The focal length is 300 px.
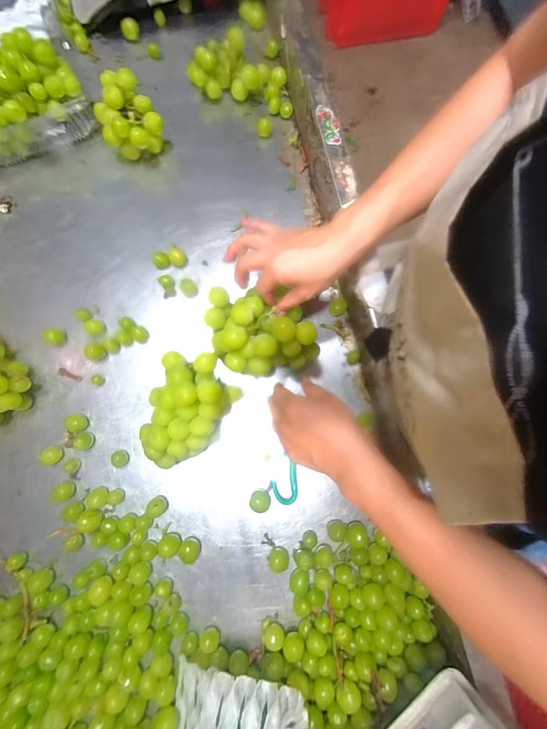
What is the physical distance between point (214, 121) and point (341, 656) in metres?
0.838

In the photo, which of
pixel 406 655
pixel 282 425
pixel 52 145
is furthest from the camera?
pixel 52 145

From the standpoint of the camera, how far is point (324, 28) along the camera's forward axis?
62.02 inches

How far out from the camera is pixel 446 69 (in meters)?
1.479

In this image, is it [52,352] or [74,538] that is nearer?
[74,538]

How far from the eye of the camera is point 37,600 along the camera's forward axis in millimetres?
386

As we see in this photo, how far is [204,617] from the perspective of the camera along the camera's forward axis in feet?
1.312

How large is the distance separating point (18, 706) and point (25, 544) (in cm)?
17.4

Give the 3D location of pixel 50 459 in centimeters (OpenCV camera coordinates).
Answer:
(-30.7, 13.1, 41.2)

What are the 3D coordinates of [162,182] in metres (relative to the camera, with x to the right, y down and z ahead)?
(-0.192, -0.315, 0.519)

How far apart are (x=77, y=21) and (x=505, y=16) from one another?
216.1 cm

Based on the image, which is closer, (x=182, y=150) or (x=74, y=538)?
(x=74, y=538)

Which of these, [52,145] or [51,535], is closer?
[51,535]

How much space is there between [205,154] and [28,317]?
1.299 feet

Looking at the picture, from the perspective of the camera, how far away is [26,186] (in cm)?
49.5

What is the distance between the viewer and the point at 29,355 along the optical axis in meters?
0.453

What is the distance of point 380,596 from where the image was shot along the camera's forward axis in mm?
378

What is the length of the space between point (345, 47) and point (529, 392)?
82.71 inches

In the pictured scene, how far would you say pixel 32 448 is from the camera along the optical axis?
0.432 m

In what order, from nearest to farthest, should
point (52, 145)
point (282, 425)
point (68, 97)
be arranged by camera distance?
point (282, 425) → point (68, 97) → point (52, 145)

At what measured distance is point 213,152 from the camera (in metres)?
0.520

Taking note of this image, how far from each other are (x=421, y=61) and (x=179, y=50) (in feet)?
5.338

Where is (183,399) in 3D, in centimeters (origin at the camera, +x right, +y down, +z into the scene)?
(-10.5, 4.1, 34.8)
